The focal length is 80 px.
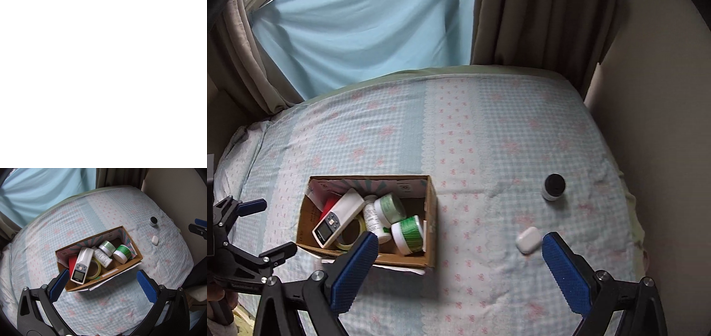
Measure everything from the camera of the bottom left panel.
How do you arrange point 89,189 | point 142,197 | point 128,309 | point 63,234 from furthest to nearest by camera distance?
point 89,189
point 142,197
point 63,234
point 128,309

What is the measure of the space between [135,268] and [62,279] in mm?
350

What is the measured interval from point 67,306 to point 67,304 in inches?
0.52

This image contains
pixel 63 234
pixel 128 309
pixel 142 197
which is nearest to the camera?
pixel 128 309

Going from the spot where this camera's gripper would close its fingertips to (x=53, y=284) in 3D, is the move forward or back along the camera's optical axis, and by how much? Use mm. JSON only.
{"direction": "back", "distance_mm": 60}

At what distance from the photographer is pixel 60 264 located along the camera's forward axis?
0.963ft

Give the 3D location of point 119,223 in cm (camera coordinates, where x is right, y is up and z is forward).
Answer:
(9.4, 16.1, 46.3)

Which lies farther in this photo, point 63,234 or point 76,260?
point 63,234

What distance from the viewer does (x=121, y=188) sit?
0.61 metres

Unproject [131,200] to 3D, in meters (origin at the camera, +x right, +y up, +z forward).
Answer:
(0.228, 0.418, 0.549)

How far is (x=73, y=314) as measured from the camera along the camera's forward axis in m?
0.27

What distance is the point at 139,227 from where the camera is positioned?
1.493ft

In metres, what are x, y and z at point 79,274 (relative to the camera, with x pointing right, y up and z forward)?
(-0.097, -0.099, 0.299)

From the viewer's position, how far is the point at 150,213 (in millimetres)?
503

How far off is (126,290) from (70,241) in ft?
1.26

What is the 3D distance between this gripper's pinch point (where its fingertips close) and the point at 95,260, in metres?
0.22

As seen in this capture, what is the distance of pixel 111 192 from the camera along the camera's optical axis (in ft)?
1.91

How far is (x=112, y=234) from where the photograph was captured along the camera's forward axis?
0.36m

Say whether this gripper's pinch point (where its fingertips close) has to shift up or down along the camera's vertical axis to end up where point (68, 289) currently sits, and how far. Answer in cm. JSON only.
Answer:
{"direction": "down", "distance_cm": 11.4}

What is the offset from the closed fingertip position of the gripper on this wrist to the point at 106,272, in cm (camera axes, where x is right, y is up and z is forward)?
(1.2, -6.7, 22.6)

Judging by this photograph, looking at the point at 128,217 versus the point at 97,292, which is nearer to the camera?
the point at 97,292

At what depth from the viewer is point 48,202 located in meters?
0.66

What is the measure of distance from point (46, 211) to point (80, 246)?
1.796 ft

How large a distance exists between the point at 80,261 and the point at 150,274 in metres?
0.35

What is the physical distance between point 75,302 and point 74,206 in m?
0.63

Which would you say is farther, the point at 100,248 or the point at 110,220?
the point at 110,220

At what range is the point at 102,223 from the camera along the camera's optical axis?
462mm
